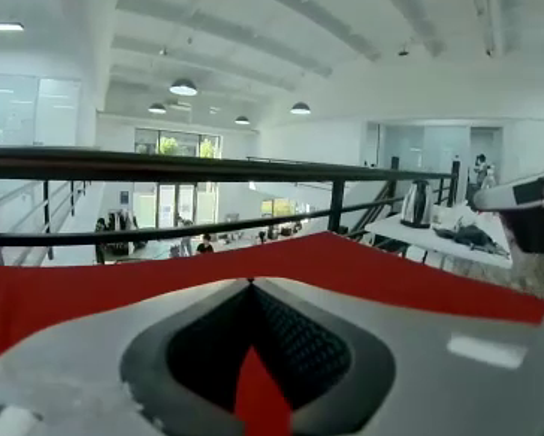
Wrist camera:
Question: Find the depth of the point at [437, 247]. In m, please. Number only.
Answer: 0.80

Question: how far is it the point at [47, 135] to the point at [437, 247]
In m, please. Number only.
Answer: 5.62

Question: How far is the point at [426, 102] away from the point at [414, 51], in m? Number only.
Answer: 1.15

